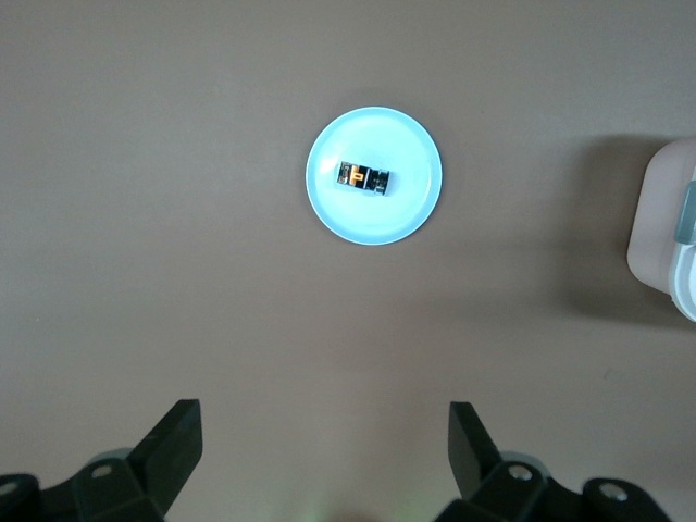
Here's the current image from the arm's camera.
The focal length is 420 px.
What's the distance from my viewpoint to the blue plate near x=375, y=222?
Roughly 0.598 metres.
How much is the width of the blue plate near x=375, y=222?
Best guess: 0.187 metres.
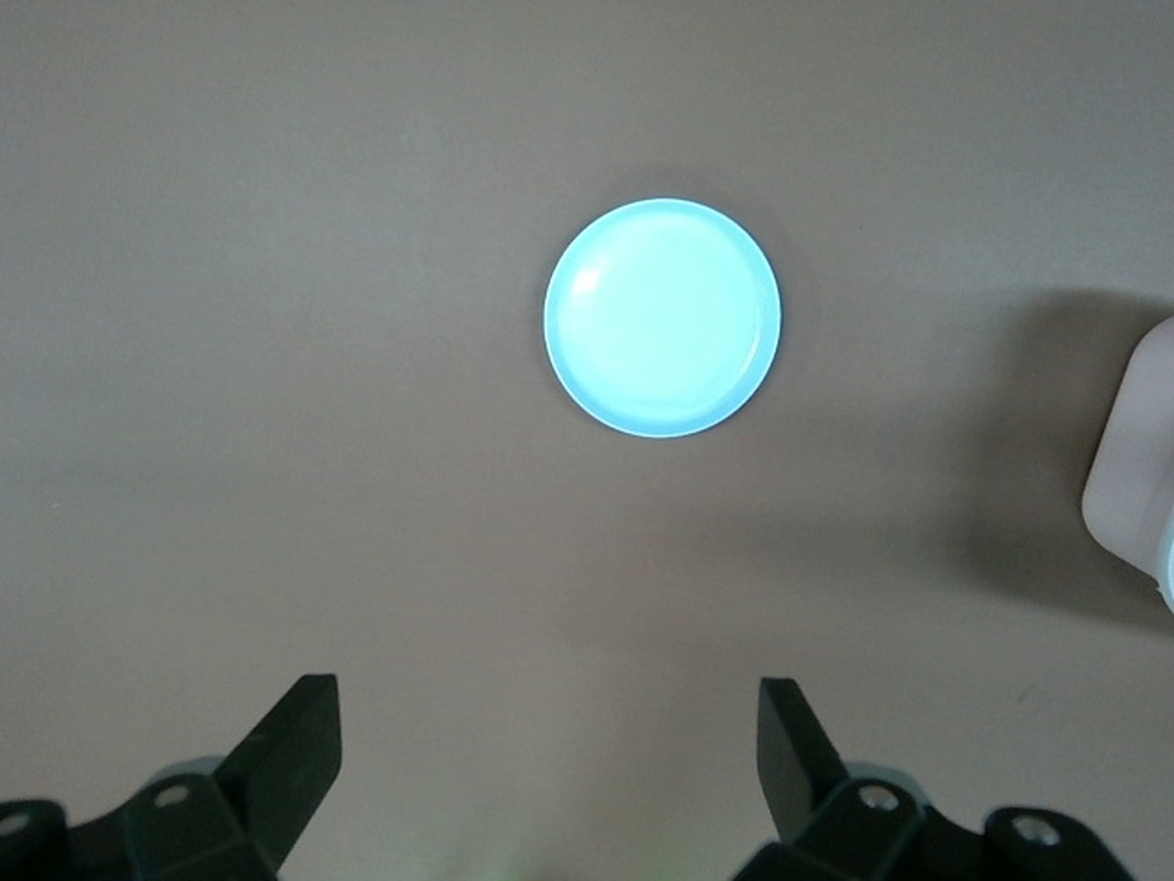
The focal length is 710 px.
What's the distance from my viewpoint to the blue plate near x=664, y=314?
Roughly 0.571 metres.
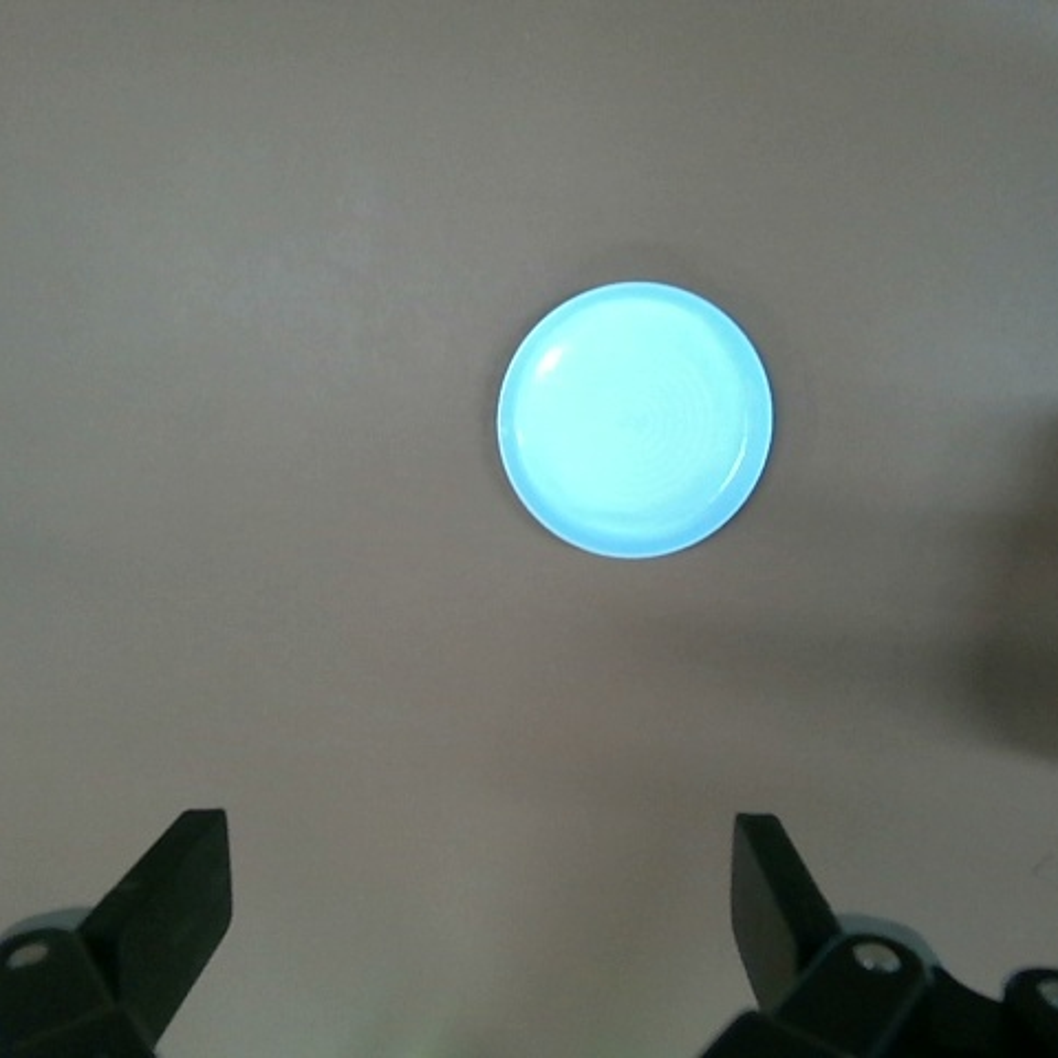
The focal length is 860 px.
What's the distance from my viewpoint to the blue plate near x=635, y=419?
Roughly 0.592 metres.
